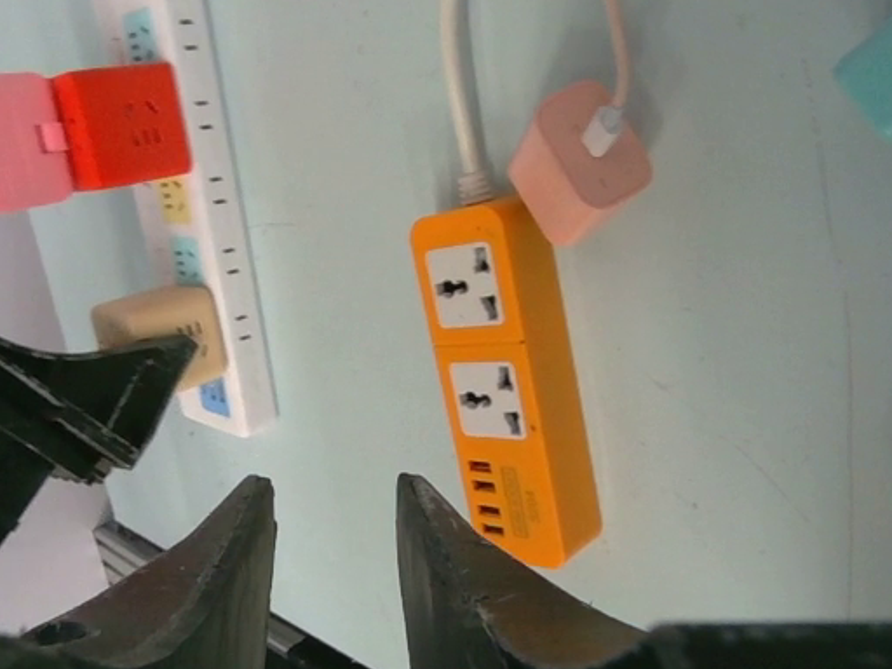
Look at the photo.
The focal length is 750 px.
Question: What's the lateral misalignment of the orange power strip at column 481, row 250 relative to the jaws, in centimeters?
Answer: Right by 5.8 centimeters

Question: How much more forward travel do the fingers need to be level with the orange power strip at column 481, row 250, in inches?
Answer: 6.0 inches

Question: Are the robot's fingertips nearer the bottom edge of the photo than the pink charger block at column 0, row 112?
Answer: Yes

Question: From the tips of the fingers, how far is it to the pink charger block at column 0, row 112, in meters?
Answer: 0.317 meters

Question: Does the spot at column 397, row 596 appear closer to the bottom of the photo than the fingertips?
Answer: Yes

